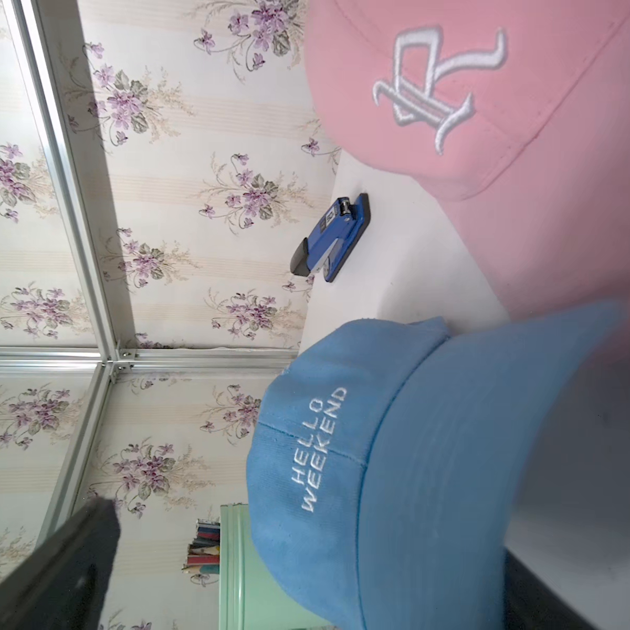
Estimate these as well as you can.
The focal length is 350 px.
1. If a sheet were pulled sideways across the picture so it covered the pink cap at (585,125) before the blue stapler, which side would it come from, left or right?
right
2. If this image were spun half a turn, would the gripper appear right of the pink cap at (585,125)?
yes
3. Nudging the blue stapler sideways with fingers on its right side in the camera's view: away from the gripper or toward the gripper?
toward the gripper
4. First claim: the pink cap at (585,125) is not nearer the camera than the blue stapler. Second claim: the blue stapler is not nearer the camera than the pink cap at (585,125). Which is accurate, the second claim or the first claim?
the second claim
